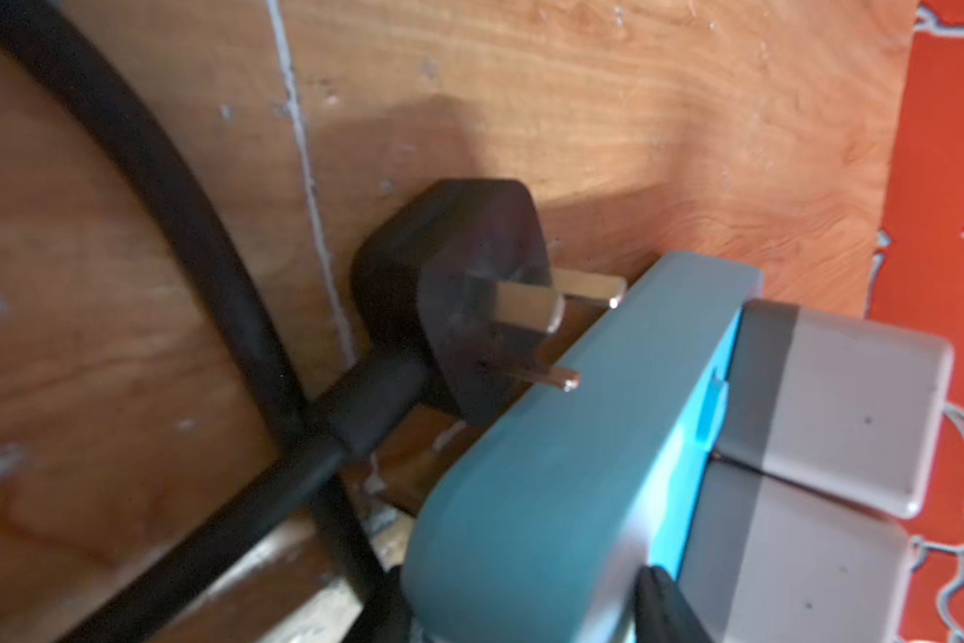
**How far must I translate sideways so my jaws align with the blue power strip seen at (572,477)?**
Right: 9 millimeters

